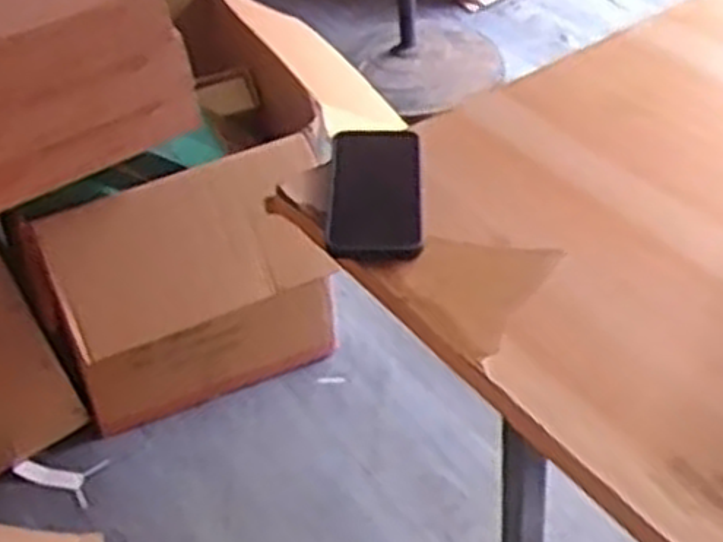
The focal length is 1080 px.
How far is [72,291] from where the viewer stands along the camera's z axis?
1.500 m

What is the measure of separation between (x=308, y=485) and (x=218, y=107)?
0.658 meters

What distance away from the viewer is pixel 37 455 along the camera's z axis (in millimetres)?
1696

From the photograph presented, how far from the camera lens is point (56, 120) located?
130.6cm

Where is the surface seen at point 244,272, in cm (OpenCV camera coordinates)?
(-16.7, 0.2, 153.7)

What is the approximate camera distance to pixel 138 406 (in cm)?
172.6

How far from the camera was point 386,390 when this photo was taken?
182.7 centimetres

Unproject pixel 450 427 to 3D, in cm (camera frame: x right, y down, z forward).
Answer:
(15.2, 26.8, 187.4)

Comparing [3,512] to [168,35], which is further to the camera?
[3,512]

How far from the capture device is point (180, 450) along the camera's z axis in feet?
5.747

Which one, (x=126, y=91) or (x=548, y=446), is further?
(x=126, y=91)

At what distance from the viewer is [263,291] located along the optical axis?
1544 mm

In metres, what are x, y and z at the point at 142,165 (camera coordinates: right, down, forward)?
(-0.312, -0.150, 1.519)

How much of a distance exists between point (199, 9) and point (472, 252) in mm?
1159

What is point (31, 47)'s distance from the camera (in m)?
1.230

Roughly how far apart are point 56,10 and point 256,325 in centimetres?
62.3

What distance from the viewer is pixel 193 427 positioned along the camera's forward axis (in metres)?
1.779

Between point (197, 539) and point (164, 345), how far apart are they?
295 mm

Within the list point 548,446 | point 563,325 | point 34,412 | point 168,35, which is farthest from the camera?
point 34,412

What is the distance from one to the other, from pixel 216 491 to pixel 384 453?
0.920ft

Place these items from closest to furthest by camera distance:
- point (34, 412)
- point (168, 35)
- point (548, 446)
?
point (548, 446), point (168, 35), point (34, 412)

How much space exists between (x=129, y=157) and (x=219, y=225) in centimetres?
17.3

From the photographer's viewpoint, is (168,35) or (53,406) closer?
(168,35)
